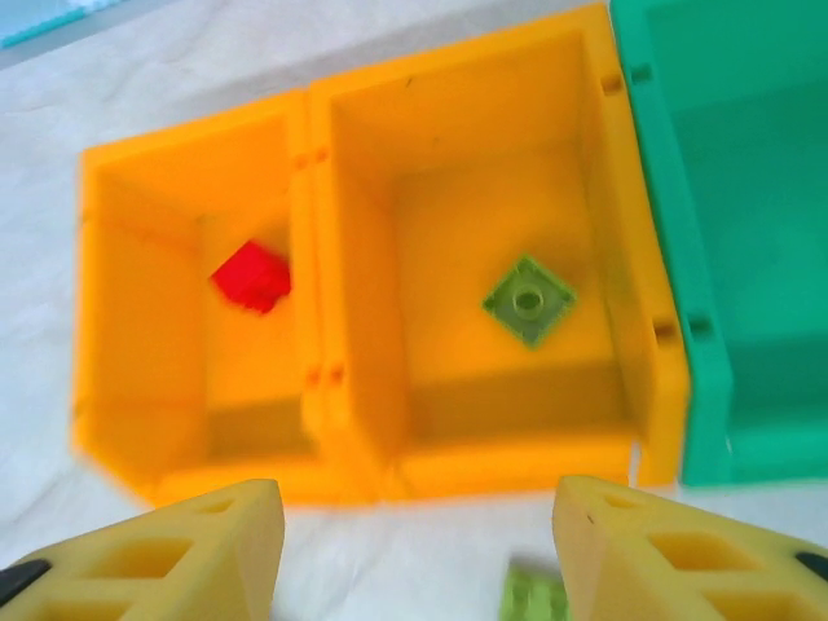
(1) To aim at the end orange bin at (472, 155), where should the TCP go, across and up or down in inches? Tell me briefly.
Solution: Just 1.2 in right and 1.2 in up.
(2) how far ahead along the gripper direction is the end orange bin at (472, 155)
Give it in inches. Tell me briefly.
Solution: Roughly 7.8 in ahead of the tips.
